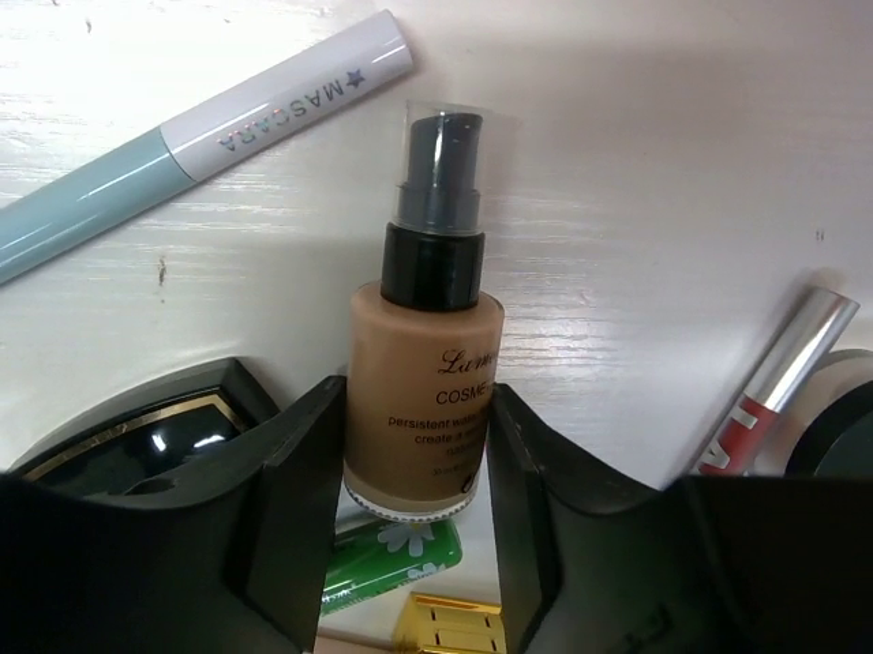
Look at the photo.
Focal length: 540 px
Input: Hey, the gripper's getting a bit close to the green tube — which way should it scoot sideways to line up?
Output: left
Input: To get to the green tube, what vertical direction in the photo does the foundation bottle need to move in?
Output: down
